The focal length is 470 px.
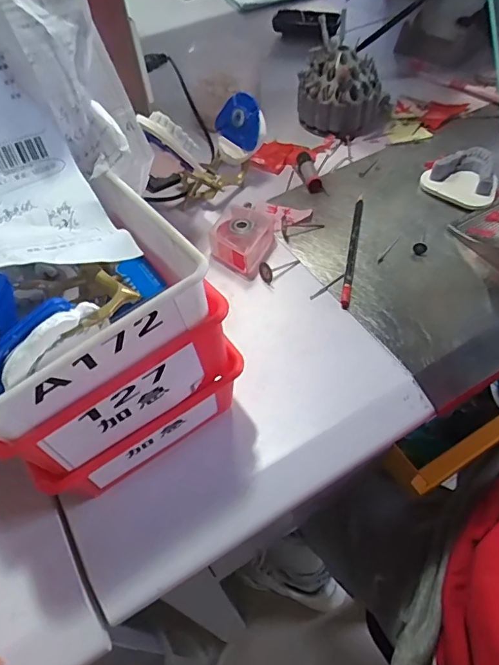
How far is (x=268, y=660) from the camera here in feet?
3.081

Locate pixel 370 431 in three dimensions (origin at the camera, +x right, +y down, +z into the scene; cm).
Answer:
(9.8, 8.0, 37.8)

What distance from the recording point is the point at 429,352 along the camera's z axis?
406 mm

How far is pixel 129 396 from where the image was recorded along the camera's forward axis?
0.282 m

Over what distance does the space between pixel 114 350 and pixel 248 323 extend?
196mm

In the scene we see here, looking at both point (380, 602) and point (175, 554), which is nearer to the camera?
point (175, 554)

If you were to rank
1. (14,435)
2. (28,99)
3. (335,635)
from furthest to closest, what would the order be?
(335,635) > (28,99) > (14,435)

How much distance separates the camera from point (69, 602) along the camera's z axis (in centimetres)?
31.0

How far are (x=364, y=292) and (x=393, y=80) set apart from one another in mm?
436

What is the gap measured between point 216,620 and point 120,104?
0.959 metres

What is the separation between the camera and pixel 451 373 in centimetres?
39.9

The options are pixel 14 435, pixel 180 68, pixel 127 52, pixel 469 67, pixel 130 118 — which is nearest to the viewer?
pixel 14 435

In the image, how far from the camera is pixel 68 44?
0.320 metres

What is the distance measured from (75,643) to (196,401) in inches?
6.66

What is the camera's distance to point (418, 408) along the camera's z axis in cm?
38.6

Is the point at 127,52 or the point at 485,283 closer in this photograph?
the point at 485,283

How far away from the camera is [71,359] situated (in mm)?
242

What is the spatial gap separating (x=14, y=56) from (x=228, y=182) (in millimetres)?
292

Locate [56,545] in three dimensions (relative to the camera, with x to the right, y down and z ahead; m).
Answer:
(-0.135, 0.149, 0.330)

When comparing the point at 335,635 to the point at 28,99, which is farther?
the point at 335,635

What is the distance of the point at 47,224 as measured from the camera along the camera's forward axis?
1.029 feet

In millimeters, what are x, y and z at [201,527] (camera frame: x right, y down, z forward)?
(-34, 137, 330)

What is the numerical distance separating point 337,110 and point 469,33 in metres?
0.337
